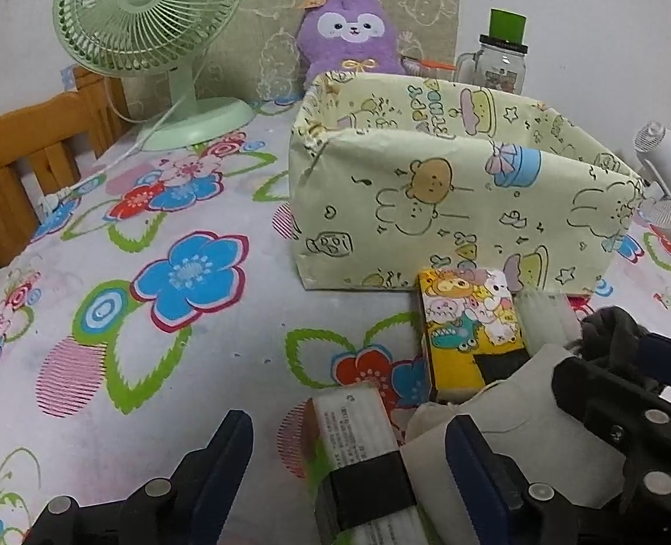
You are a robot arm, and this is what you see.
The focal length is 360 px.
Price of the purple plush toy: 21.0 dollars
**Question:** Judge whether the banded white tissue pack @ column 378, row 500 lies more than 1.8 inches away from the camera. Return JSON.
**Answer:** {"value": true}

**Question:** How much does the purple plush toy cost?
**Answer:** The purple plush toy costs 21.0 dollars.

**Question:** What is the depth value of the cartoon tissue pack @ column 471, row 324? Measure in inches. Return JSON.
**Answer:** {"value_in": 6.3}

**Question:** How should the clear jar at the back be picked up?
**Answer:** Grip it gently but firmly around its body and keep it upright, since it looks like glass and could break.

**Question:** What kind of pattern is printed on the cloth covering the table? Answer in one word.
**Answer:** Floral

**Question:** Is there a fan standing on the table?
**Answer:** Yes, a light green one.

